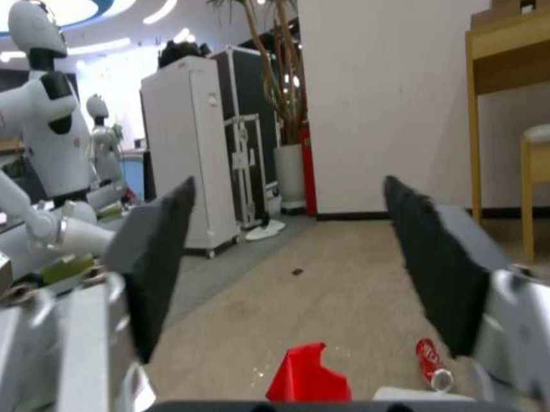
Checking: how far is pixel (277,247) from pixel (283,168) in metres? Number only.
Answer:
0.80
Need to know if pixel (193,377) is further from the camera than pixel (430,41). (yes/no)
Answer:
no
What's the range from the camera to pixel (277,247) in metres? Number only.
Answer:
2.17
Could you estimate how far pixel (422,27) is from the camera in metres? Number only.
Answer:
1.89
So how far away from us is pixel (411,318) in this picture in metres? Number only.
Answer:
1.11
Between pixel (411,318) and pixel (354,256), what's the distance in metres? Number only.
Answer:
0.63
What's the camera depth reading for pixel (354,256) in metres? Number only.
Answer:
1.74
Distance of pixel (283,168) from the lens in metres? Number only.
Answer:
2.81
